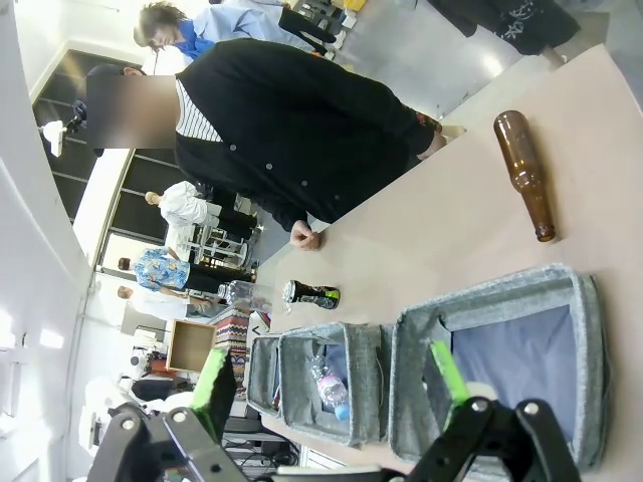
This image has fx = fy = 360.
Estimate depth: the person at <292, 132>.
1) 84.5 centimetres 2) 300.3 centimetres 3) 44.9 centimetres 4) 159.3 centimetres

1) 84.5 centimetres

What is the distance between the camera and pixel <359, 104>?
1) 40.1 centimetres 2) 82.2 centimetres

2) 82.2 centimetres

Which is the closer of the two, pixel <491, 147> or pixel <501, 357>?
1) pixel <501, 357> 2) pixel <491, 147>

1) pixel <501, 357>

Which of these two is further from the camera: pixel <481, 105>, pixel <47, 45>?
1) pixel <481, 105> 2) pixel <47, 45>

2) pixel <47, 45>

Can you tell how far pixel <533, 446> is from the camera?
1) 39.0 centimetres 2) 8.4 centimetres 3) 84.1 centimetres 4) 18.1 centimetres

2) 8.4 centimetres

